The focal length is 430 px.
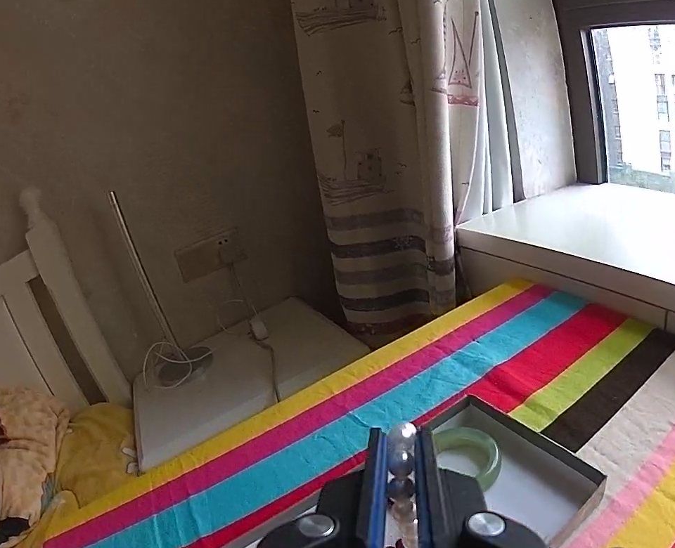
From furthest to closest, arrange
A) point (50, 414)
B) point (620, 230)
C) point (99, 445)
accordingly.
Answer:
point (50, 414), point (99, 445), point (620, 230)

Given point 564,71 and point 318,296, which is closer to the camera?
point 564,71

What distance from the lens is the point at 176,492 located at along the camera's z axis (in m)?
0.425

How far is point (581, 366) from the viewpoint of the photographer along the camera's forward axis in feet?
1.421

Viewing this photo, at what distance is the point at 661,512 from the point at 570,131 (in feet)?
2.896

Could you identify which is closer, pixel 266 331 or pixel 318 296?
pixel 266 331

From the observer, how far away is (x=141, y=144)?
967mm

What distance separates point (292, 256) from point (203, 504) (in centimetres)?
86.1

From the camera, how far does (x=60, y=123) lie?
2.819 feet

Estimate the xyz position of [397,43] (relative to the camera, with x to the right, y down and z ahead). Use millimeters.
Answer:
(96, -438, 733)

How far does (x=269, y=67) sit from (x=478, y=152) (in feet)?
2.087

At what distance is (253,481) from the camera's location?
0.415m

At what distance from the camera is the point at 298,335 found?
999mm

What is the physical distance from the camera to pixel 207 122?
103.0 cm

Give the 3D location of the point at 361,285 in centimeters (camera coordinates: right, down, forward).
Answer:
(5.2, 2.5, 94.3)

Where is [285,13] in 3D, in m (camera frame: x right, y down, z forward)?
(-0.165, -0.719, 1.037)

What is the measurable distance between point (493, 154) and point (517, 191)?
0.380ft

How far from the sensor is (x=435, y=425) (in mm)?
390

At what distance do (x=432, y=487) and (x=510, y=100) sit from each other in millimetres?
865

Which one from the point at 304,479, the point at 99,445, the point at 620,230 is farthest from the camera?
the point at 99,445

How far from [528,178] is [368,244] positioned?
1.226 ft

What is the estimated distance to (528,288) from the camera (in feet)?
2.069

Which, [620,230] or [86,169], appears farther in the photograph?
[86,169]
